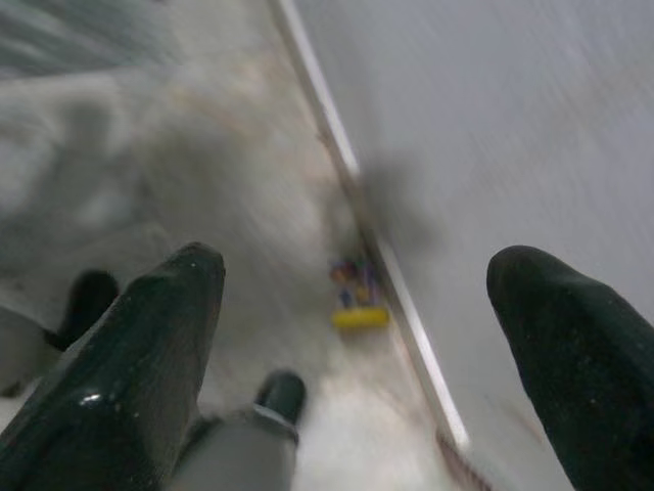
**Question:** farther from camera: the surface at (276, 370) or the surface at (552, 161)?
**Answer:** the surface at (276, 370)

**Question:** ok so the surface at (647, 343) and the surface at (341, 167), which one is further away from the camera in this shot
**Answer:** the surface at (341, 167)

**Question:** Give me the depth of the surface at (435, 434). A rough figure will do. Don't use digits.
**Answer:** sixty-one centimetres

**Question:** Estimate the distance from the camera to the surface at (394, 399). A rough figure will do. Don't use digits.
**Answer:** sixty-two centimetres

